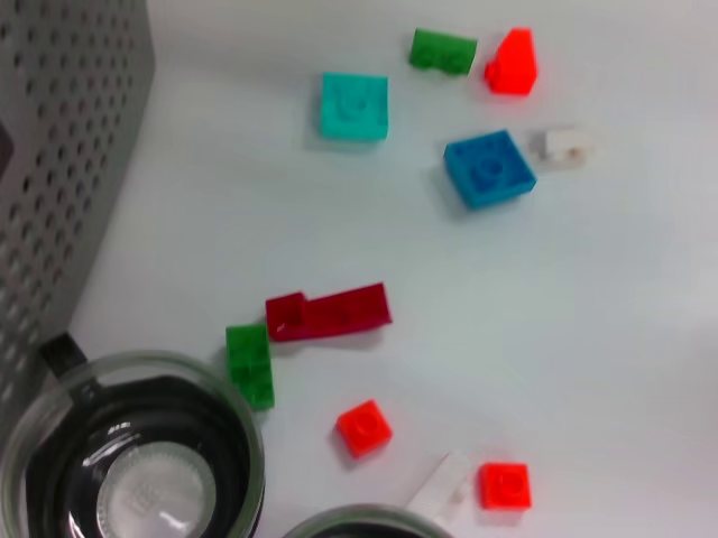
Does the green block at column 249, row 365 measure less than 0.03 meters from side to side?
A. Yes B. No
A. Yes
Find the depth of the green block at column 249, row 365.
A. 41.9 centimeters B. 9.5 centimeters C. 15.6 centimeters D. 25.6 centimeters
D. 25.6 centimeters
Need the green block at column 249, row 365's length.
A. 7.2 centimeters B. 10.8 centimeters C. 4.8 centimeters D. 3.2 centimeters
D. 3.2 centimeters
